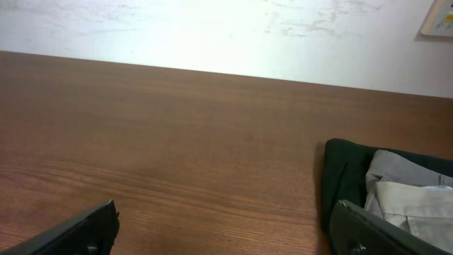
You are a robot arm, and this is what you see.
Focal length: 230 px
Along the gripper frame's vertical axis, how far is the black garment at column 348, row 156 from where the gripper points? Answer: The gripper's vertical error to the black garment at column 348, row 156, expressed in its own frame, is 10.9 cm down.
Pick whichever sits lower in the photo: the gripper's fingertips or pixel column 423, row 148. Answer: The gripper's fingertips are lower in the photo.
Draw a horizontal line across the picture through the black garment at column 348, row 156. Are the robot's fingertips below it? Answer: Yes.
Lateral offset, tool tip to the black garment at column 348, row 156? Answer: 18.2 cm right to line up with the black garment at column 348, row 156.
